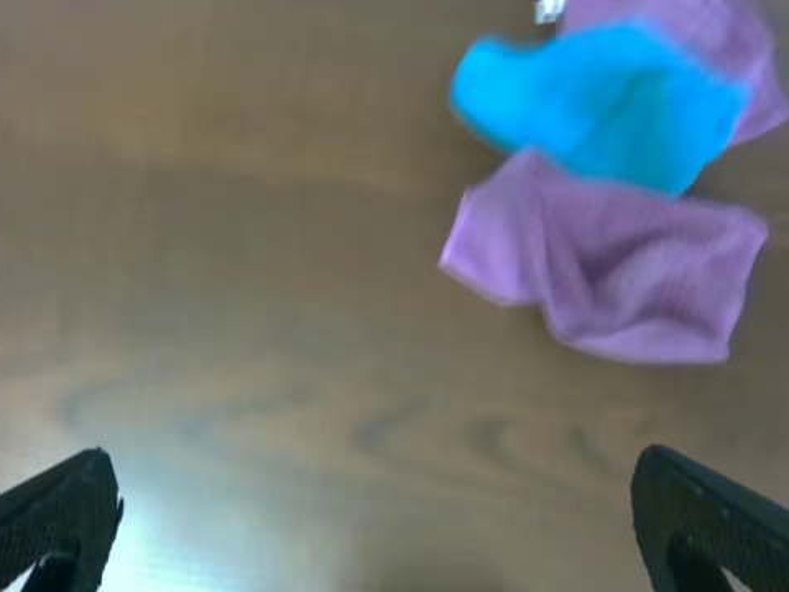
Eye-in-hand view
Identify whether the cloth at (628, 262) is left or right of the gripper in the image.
Right.

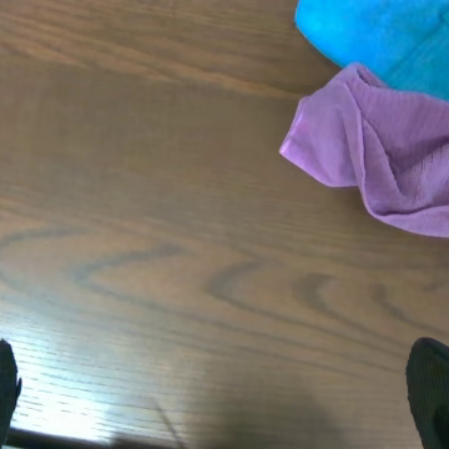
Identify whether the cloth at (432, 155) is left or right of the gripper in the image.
Right.

